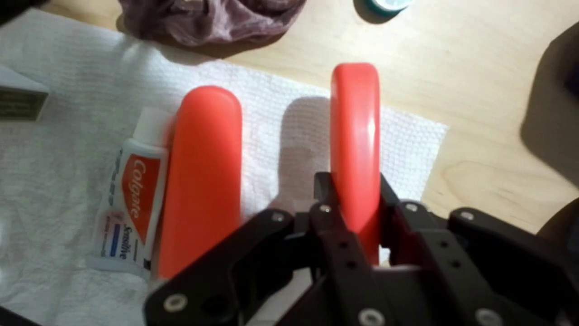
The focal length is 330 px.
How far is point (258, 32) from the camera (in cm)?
18.7
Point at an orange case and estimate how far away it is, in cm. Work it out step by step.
Position in the image: (354, 113)
Opposite edges: (330, 164), (379, 164)
Size in pixels = 379 − 330 = 49 px
Real size ≈ 2.2 cm
Distance from the camera = focal length × real size / size in pixels = 330 × 2.2 / 49 = 14.8 cm
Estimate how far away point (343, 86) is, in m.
0.143
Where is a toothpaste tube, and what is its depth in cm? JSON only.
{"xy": [136, 198], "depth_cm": 18.1}
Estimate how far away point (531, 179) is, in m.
0.227
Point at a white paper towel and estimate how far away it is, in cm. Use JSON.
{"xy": [411, 145], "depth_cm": 21.7}
